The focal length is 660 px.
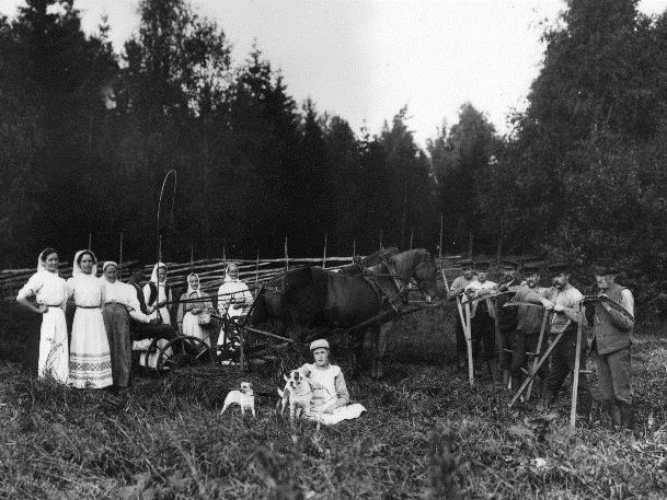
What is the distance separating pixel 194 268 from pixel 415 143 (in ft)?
130

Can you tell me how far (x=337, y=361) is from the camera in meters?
11.1

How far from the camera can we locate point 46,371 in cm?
770

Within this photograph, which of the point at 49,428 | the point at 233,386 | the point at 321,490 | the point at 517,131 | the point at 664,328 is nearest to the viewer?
the point at 321,490

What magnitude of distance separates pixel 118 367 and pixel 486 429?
5121 millimetres

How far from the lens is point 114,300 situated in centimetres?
865

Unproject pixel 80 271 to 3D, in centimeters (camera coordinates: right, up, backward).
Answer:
(-316, -27, -823)

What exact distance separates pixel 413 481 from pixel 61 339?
5.01 metres

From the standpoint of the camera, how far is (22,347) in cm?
1346

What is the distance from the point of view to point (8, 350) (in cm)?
1305

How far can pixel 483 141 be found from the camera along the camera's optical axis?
1821 inches

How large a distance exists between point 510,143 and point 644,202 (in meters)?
8.35

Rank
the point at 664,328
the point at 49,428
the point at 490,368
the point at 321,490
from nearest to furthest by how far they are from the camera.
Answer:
the point at 321,490, the point at 49,428, the point at 490,368, the point at 664,328

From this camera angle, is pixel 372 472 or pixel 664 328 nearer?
pixel 372 472

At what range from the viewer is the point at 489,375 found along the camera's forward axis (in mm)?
11041

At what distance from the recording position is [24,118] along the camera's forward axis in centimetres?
1865

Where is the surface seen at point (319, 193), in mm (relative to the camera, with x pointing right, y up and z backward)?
(-635, 2540, -29374)

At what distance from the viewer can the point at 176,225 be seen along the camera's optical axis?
22.0 metres

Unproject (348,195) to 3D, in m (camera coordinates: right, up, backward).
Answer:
(0.85, 3.04, -36.53)

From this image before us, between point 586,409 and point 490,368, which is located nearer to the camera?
point 586,409

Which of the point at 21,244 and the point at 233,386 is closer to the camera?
the point at 233,386

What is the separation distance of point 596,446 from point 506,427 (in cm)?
74

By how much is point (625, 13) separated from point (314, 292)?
19369mm
